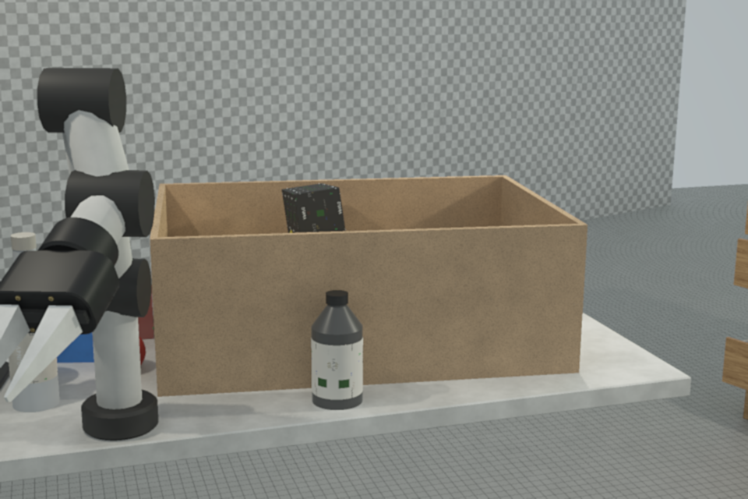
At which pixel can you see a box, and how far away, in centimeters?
(313,209), 152.6 centimeters

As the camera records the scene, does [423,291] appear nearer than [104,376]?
No

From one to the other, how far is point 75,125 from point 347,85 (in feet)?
12.709

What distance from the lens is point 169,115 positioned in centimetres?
442.1

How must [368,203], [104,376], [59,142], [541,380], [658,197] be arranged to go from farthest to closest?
[658,197]
[59,142]
[368,203]
[541,380]
[104,376]

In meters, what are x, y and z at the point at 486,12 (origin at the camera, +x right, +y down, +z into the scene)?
(0.578, -1.215, 5.338)

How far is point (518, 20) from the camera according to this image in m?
5.477

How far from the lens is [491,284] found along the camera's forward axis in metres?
1.452

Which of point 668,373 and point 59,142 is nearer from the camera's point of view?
point 668,373

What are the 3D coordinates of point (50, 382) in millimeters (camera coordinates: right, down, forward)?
(-424, 174, 1362)

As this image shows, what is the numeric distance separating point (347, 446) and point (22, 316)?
216.6cm

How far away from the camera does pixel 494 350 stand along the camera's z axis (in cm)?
147.7

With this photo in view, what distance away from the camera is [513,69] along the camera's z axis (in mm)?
5525

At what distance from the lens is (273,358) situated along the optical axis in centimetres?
142.5

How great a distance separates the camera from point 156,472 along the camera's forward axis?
9.504 ft

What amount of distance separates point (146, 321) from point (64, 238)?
0.636m

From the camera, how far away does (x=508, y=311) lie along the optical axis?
1.466 meters

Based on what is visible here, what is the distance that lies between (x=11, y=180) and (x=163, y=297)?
295.7 centimetres
